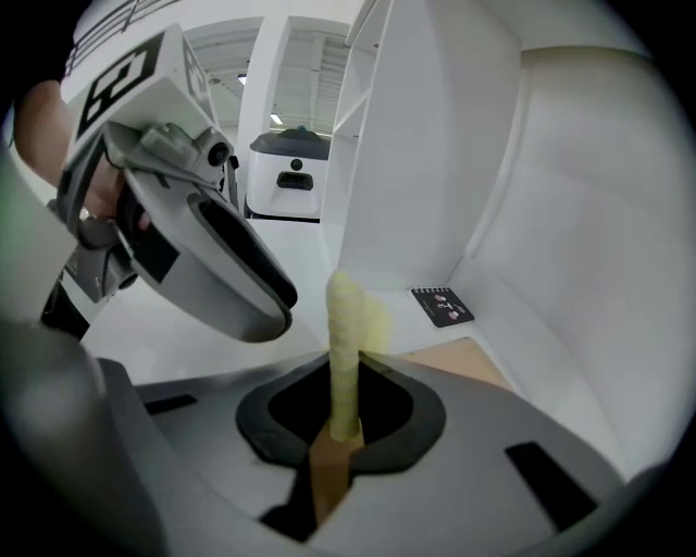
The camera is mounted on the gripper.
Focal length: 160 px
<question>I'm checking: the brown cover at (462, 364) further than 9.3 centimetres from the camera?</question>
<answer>yes</answer>
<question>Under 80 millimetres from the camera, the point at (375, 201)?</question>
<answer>no</answer>
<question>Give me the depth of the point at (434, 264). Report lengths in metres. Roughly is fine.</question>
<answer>~0.26 metres</answer>
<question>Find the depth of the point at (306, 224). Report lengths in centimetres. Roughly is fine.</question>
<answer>~46 centimetres</answer>
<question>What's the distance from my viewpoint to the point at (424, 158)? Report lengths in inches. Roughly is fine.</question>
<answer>~6 inches</answer>
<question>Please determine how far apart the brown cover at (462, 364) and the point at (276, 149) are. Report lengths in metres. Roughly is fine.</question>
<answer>~0.91 metres</answer>
